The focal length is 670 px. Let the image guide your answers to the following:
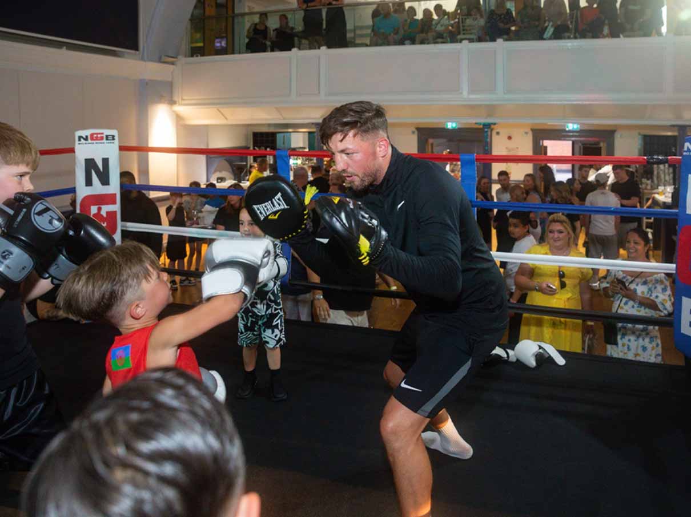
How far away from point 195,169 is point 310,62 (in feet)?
8.22

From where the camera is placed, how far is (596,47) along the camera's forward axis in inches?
308

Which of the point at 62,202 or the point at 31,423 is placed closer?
the point at 31,423

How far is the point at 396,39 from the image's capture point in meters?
8.80

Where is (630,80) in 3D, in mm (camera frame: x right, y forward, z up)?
(3310, 7785, 2068)

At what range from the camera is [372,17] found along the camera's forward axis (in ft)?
29.2

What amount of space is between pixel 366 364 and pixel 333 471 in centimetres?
94

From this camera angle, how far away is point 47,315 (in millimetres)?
3672

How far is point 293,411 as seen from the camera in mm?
2619

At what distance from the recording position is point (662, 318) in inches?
110

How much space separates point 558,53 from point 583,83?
0.47m

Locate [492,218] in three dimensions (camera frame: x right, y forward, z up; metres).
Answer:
(1.39, 6.32, 0.37)

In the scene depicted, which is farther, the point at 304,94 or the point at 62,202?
the point at 304,94

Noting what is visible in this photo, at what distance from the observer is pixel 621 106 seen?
8031 mm

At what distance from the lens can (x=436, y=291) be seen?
5.04 ft

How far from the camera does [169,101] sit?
30.4ft

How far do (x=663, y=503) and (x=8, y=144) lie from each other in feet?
6.69

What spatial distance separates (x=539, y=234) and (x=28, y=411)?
16.3ft

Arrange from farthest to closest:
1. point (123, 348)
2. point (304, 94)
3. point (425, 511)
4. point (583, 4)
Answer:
point (583, 4), point (304, 94), point (425, 511), point (123, 348)

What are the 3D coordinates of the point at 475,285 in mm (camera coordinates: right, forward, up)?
(351, 1803, -73)

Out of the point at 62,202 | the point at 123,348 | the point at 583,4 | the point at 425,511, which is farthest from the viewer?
the point at 583,4

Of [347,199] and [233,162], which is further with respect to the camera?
[233,162]

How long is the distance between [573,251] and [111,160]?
2.37 metres
